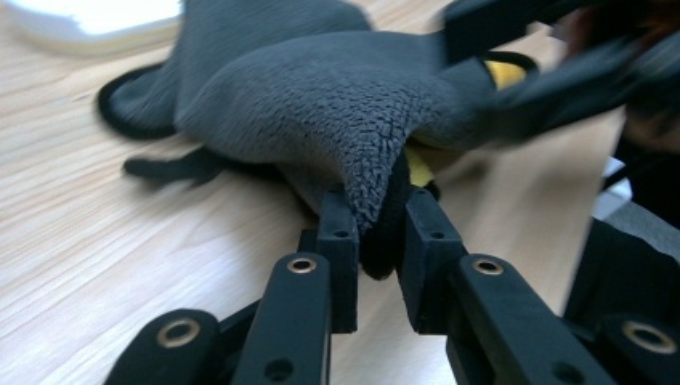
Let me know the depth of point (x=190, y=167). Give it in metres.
The depth is 0.160 metres.

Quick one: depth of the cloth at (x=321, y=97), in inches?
I'd say 4.3 inches.

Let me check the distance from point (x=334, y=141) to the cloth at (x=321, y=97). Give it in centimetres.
It's about 2.2 centimetres.

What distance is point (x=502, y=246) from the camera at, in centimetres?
The camera is 18.1 centimetres from point (x=502, y=246).

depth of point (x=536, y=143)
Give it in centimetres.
It's 24.9 centimetres away.

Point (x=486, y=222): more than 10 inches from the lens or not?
No

